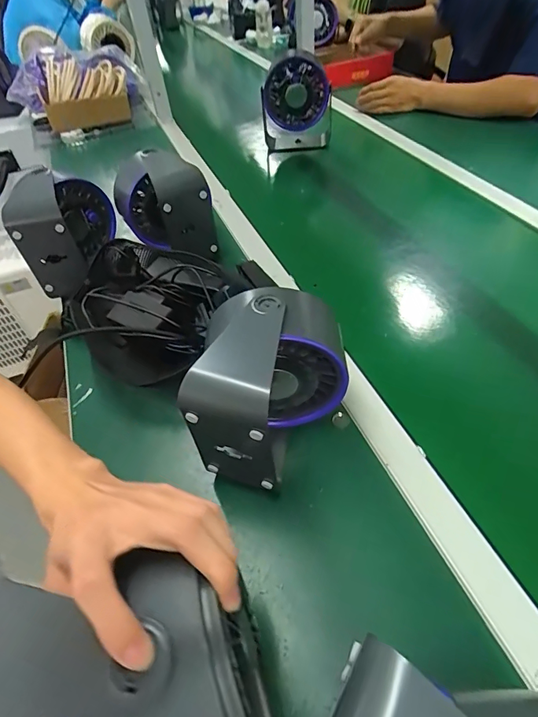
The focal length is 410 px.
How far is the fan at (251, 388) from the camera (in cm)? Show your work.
Edges: (306, 292), (221, 476)
Actual span ≈ 18.9 cm
Span in pixels = √((306 − 221)² + (476 − 292)²) = 203 px
Depth = focal length × actual span / span in pixels = 410 × 18.9 / 203 = 38.2 cm
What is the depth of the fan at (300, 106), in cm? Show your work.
Edges: (304, 52), (271, 176)
Actual span ≈ 29.7 cm
Span in pixels = √((304 − 271)² + (176 − 52)²) = 128 px
Depth = focal length × actual span / span in pixels = 410 × 29.7 / 128 = 95.1 cm
